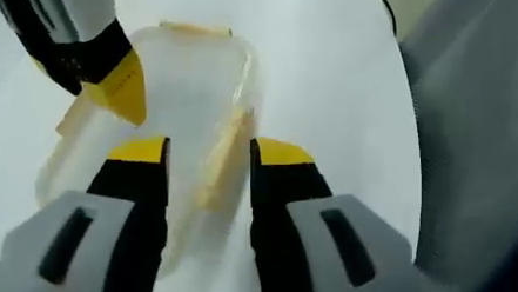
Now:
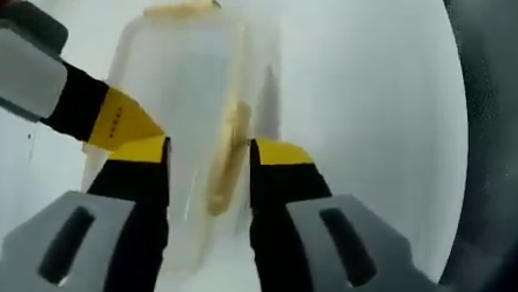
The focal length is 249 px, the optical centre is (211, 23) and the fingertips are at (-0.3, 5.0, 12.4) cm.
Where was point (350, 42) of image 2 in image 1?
[327, 97]
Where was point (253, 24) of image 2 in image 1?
[259, 56]
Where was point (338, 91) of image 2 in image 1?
[312, 134]
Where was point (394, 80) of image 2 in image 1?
[359, 134]
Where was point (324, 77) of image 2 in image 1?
[302, 120]
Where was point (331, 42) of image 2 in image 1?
[311, 94]
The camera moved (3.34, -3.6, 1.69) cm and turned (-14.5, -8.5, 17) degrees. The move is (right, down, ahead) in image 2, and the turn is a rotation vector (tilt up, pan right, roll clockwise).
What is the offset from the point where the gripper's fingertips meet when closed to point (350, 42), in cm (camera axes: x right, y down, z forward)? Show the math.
In image 1: (327, 97)
Lens distortion: large, but it mostly cancels out here
With the camera's turn undone = (327, 97) rotated by (14.5, 8.5, -17) degrees = (380, -8)
Disparity in y = -8 - 42 = -50 px
Pixels from centre = -8 - 23 = -31 px
Depth = (focal length × move down - pixels from centre × move ahead) / disparity = (249 × (-3.6) - (-31) × 1.69) / (-50) = (-896.4 - (-52.39)) / (-50) = -844.01 / (-50) = 16.9 cm
Right of the camera ≈ 10.7 cm
Down from the camera ≈ 1.5 cm
Offset = (right, down, depth) - fingertips = (10.7, 1.5, 16.9) - (-0.3, 5.0, 12.4) = (11.0, -3.5, 4.5) cm
If I closed now, would that point be between the fingertips? no
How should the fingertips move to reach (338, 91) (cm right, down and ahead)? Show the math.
In image 1: (312, 134)
Lens distortion: large, but it mostly cancels out here
With the camera's turn undone = (312, 134) rotated by (14.5, 8.5, -17) degrees = (370, 32)
Disparity in y = 32 - 91 = -59 px
Pixels from centre = 32 - 23 = 9 px
Depth = (focal length × move down - pixels from centre × move ahead) / disparity = (249 × (-3.6) - 9 × 1.69) / (-59) = (-896.4 - 15.21) / (-59) = -911.61 / (-59) = 15.5 cm
Right of the camera ≈ 9.1 cm
Down from the camera ≈ 4.7 cm
Offset = (right, down, depth) - fingertips = (9.1, 4.7, 15.5) - (-0.3, 5.0, 12.4) = (9.4, -0.3, 3.1) cm
If I closed now, would that point be between the fingertips? no
